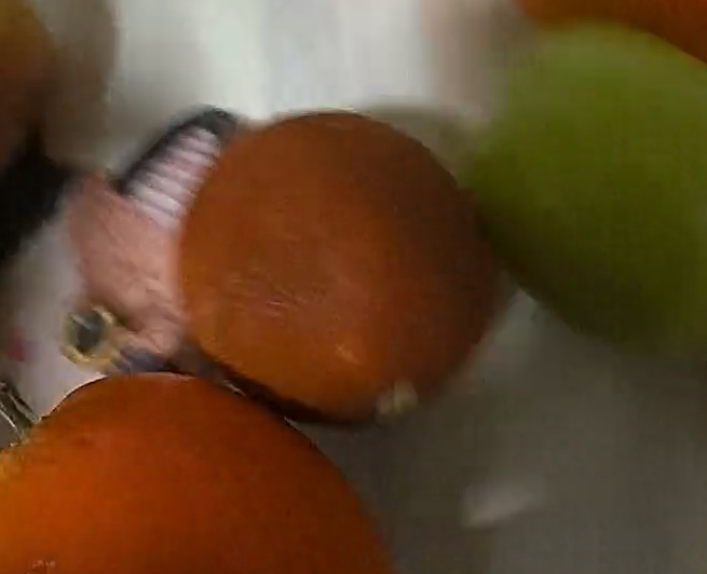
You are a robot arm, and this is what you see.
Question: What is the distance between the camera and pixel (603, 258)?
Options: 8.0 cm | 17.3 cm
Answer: 8.0 cm

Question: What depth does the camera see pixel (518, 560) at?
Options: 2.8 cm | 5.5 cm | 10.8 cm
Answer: 10.8 cm

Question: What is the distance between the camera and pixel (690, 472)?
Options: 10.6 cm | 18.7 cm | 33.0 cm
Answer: 10.6 cm

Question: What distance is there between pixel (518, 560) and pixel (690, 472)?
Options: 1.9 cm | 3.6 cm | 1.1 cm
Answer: 3.6 cm

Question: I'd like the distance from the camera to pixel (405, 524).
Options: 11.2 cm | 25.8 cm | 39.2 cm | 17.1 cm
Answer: 11.2 cm

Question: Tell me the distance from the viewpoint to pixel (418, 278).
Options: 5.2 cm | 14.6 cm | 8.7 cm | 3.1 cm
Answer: 8.7 cm

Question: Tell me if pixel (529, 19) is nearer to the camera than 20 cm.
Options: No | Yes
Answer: Yes

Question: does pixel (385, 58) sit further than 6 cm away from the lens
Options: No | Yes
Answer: Yes

